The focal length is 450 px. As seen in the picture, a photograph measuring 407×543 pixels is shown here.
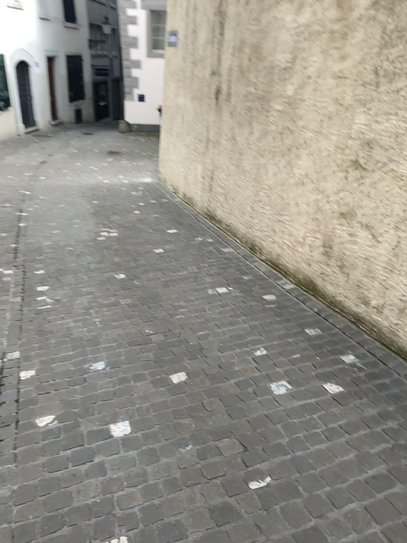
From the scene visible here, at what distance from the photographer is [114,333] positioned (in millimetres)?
3139

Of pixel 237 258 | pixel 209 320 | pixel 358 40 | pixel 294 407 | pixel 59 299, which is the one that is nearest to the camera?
pixel 294 407

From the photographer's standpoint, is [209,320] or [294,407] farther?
[209,320]

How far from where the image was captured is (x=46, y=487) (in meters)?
1.85

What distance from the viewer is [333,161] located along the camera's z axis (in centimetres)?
313

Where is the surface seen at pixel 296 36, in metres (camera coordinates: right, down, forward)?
(0.73, -1.77, 3.47)

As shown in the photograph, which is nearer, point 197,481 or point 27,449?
point 197,481

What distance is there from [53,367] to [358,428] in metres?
1.76

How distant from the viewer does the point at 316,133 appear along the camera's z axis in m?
3.31

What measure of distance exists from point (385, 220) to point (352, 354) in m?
0.83

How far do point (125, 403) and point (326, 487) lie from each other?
1088mm

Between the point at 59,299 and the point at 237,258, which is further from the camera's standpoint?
the point at 237,258

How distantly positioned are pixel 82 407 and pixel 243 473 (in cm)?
94

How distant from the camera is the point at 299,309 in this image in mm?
3381

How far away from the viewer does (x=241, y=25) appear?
4508mm

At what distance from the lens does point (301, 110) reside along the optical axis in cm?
349

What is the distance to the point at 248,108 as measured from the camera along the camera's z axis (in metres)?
4.48

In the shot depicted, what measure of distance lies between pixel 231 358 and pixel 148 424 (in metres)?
0.75

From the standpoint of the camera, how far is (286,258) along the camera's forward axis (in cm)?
390

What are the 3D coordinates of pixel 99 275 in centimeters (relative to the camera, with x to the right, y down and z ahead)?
(-97, 10, 422)

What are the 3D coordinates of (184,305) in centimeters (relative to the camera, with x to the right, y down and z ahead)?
(-14, 31, 356)

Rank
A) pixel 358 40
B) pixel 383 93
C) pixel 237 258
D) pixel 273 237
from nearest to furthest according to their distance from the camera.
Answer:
pixel 383 93
pixel 358 40
pixel 273 237
pixel 237 258

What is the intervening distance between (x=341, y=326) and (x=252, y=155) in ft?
6.82
